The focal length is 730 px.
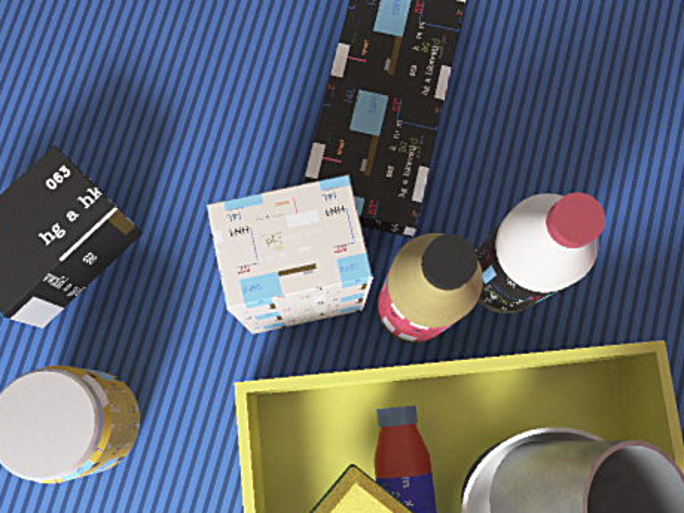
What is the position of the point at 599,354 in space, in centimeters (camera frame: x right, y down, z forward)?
(17.9, 6.8, 50.3)

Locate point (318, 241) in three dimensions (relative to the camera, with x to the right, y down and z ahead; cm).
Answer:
(-1.4, -0.9, 44.3)

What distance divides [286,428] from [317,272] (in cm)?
17.6

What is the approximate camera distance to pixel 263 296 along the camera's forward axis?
43.5 cm

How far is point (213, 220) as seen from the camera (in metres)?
0.44

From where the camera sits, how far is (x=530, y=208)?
45.7cm

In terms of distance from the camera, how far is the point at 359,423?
1.842 feet

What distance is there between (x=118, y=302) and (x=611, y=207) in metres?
0.41

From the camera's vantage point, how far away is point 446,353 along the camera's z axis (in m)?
0.58

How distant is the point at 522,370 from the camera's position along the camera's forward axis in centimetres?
57.2

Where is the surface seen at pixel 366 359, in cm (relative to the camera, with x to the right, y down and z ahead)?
(2.0, 8.2, 57.5)

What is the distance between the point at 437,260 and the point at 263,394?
0.737 ft

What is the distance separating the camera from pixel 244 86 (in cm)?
62.1

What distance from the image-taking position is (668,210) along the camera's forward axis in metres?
0.60

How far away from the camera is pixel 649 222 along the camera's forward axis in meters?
0.60
